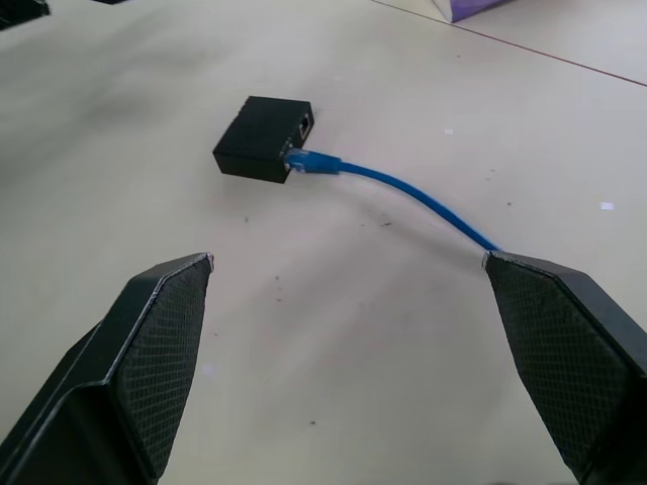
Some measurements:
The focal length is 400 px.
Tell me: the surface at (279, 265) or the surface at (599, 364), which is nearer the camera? The surface at (599, 364).
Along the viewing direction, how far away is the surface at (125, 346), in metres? Approx. 0.061 m.
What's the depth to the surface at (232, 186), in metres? Approx. 0.235 m.
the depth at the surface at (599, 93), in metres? Approx. 0.227 m.
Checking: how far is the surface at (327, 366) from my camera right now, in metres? Approx. 0.163 m.
